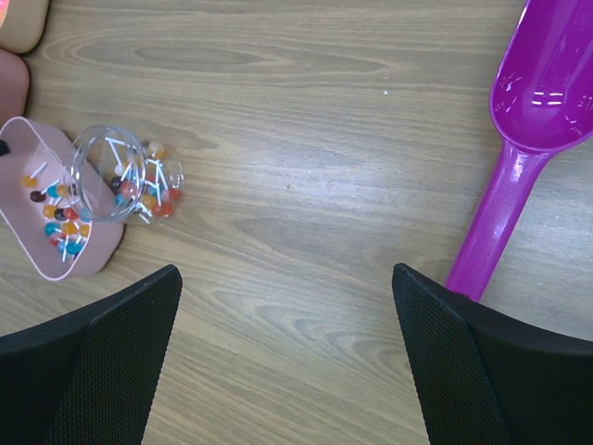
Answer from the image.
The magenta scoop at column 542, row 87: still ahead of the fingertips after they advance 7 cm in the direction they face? Yes
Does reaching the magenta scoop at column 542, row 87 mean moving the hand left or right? Right
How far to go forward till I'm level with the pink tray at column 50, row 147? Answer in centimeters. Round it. 22 cm
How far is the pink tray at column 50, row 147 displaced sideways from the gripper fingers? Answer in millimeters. Left 252 mm
